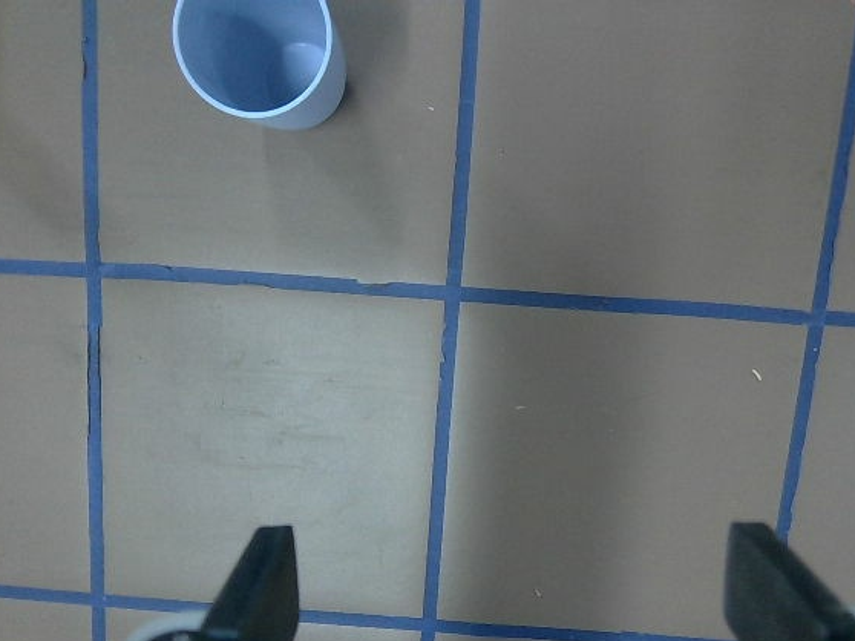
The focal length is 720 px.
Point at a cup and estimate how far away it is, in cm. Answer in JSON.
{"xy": [264, 60], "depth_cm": 44.1}
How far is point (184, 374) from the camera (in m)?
0.49
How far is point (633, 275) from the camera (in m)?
0.47
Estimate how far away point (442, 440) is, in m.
0.49
